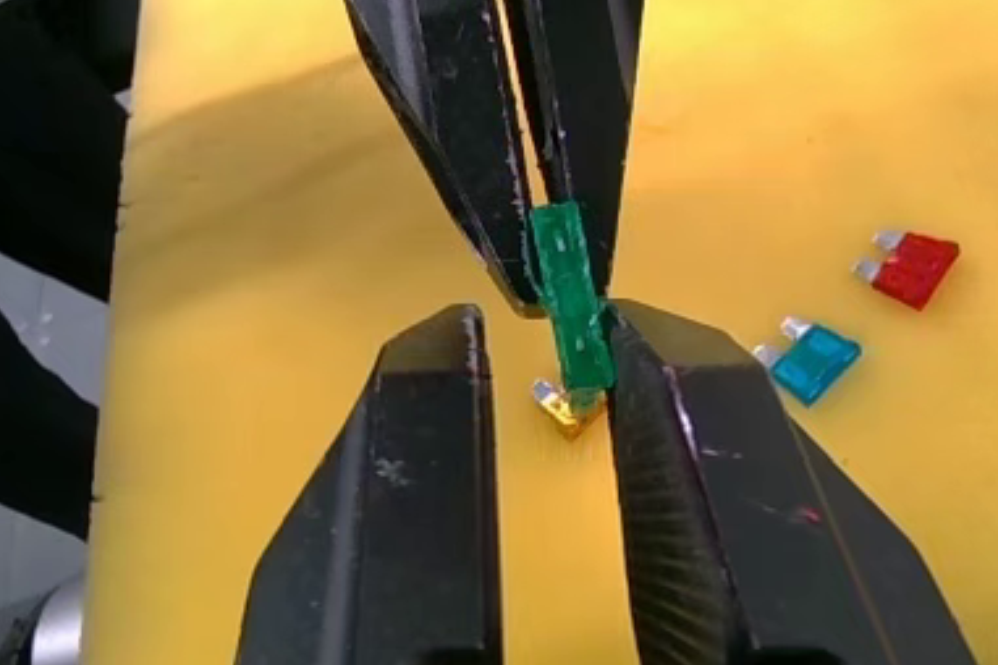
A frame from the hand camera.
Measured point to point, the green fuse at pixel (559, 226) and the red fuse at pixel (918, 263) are 17 cm apart.
